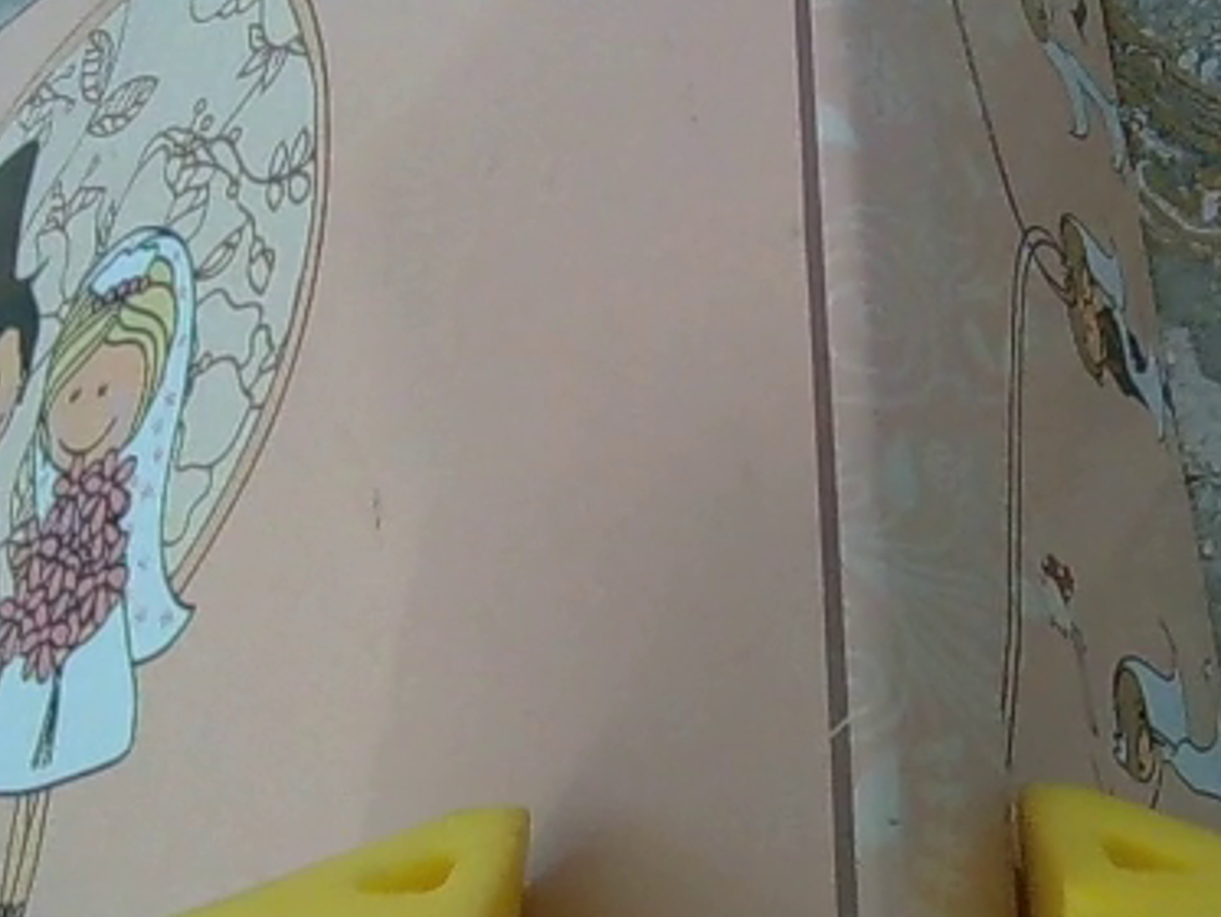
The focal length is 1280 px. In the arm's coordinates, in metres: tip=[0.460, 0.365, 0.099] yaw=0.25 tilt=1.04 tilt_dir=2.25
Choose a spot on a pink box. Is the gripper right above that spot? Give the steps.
Pink box: at (466, 253)
Going straight down, the gripper lands at: (779, 867)
Offset right in the image ~ -0.026 m
Offset up in the image ~ 0.055 m
Image right, in the arm's axes = (cos(yaw), sin(yaw)) = (cos(0.25), sin(0.25)) = (0.969, 0.247)
Image up, in the arm's axes = (-sin(yaw), cos(yaw)) = (-0.247, 0.969)
Move = offset right * image right + offset up * image up = -0.026 * (0.969, 0.247) + 0.055 * (-0.247, 0.969) = (-0.039, 0.047) m
Goal = tip + move = (0.460, 0.365) + (-0.039, 0.047) = (0.421, 0.412) m
Distance to move = sqrt((-0.039)**2 + 0.047**2) = 0.061 m
Lined up (within 0.02 m)? 0.061 >= 0.02, so no
